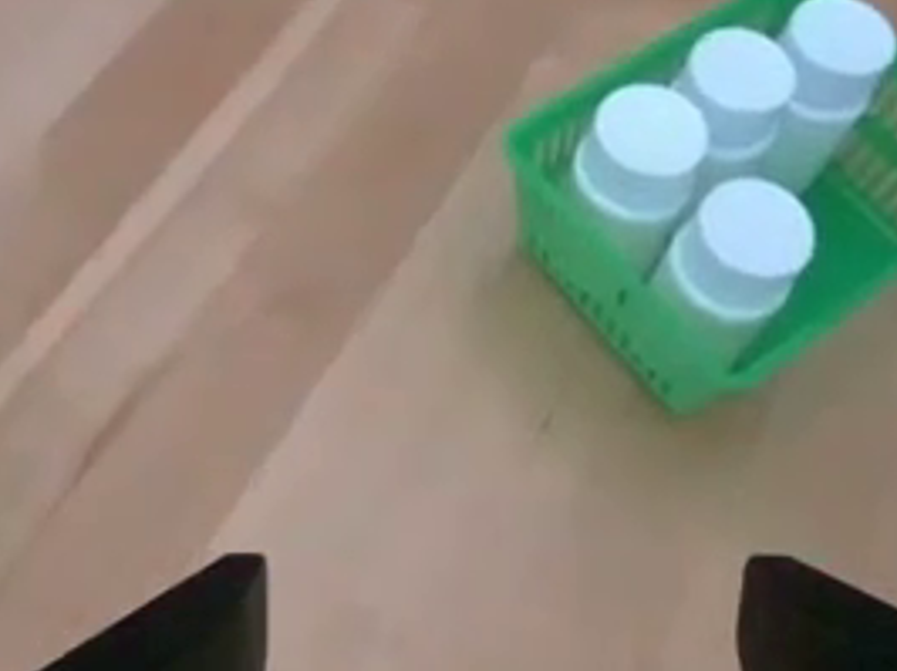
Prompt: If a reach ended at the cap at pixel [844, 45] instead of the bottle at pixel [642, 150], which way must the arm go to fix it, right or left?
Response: left

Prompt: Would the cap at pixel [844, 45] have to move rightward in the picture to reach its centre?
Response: no

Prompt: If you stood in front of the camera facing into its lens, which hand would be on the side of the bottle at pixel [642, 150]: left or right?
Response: left

